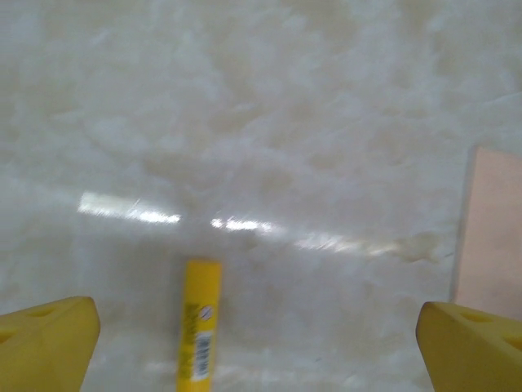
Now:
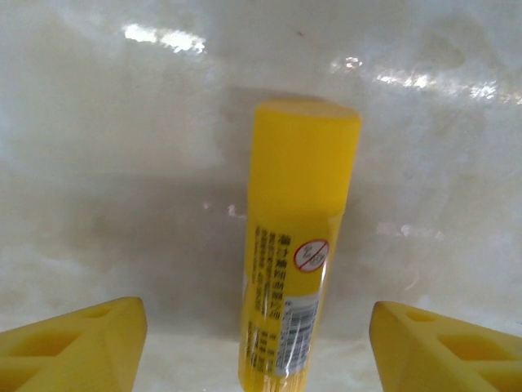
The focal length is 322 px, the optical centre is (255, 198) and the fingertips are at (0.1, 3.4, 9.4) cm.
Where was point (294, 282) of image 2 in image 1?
[200, 325]
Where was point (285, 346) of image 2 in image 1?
[197, 360]
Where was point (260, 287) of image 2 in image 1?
[186, 330]
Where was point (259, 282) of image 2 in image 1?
[186, 328]
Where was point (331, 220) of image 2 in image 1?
[213, 297]
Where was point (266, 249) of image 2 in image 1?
[188, 312]
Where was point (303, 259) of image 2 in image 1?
[203, 313]
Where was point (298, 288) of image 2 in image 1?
[201, 328]
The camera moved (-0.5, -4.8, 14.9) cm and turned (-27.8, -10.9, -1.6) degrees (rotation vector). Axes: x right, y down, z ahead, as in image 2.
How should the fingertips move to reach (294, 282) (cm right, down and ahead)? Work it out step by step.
In image 1: (200, 325)
Lens distortion: small
Corrected for the turn = (200, 325) rotated by (27.8, 10.9, 1.6) degrees = (263, 161)
Parallax in y = 161 − 282 = -121 px
Pixels from centre = 161 − 198 = -37 px
Depth = (focal length × move down − pixels from centre × move ahead) ÷ parallax = (322 × (-4.8) − (-37) × 14.9) ÷ (-121) = (-1545.6 − (-551.3)) ÷ (-121) = -994.3 ÷ (-121) = 8.2 cm
Right of the camera = (x − centre x) × depth ÷ focal length = (294 − 255) × 8.2 ÷ 322 = 1.0 cm
Down from the camera = (y − centre y) × depth ÷ focal length = (282 − 198) × 8.2 ÷ 322 = 2.1 cm
Offset = (right, down, depth) − fingertips = (1.0, 2.1, 8.2) − (0.1, 3.4, 9.4) = (0.9, -1.3, -1.2) cm
Between the fingers? maybe
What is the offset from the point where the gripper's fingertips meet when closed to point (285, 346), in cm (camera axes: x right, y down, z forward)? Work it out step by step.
In image 1: (197, 360)
Lens distortion: small
Corrected for the turn = (197, 360) rotated by (27.8, 10.9, 1.6) degrees = (261, 190)
Parallax in y = 190 − 346 = -156 px
Pixels from centre = 190 − 198 = -8 px
Depth = (focal length × move down − pixels from centre × move ahead) ÷ parallax = (322 × (-4.8) − (-8) × 14.9) ÷ (-156) = (-1545.6 − (-119.2)) ÷ (-156) = -1426.4 ÷ (-156) = 9.1 cm
Right of the camera = (x − centre x) × depth ÷ focal length = (285 − 255) × 9.1 ÷ 322 = 0.8 cm
Down from the camera = (y − centre y) × depth ÷ focal length = (346 − 198) × 9.1 ÷ 322 = 4.2 cm
Offset = (right, down, depth) − fingertips = (0.8, 4.2, 9.1) − (0.1, 3.4, 9.4) = (0.7, 0.8, -0.3) cm
Between the fingers? yes
